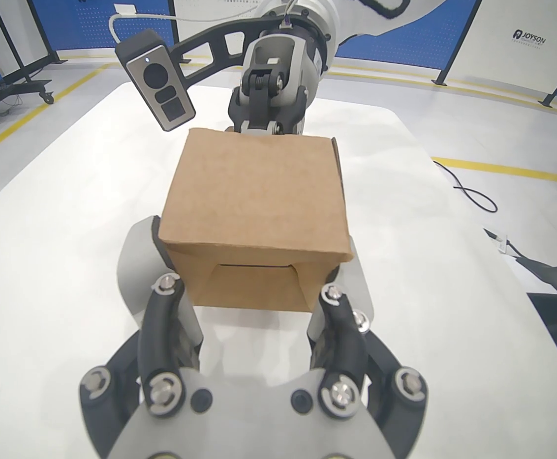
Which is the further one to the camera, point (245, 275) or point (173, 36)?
point (173, 36)

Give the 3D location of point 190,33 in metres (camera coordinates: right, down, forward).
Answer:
(-0.908, -2.063, 2.339)

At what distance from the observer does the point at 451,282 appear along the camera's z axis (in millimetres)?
245

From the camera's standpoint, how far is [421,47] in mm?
2547

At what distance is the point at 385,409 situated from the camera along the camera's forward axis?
67 millimetres

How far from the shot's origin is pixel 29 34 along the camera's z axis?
200.0cm

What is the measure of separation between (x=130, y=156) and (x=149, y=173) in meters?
0.051

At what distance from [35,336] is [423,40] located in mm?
3553

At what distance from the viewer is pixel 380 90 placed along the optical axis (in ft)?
7.943

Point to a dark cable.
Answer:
[472,193]

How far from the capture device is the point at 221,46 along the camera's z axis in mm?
189

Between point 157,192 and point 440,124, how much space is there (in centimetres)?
241.5

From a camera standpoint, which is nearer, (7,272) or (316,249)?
(316,249)

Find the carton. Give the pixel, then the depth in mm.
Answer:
(254, 204), 103 mm

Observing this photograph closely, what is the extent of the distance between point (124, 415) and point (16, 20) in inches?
147.93

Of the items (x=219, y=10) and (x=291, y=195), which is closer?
(x=291, y=195)

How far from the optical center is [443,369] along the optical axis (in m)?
0.184

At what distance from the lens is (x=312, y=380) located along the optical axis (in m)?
0.063

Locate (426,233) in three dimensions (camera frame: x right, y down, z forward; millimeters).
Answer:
(174, 4, 289)
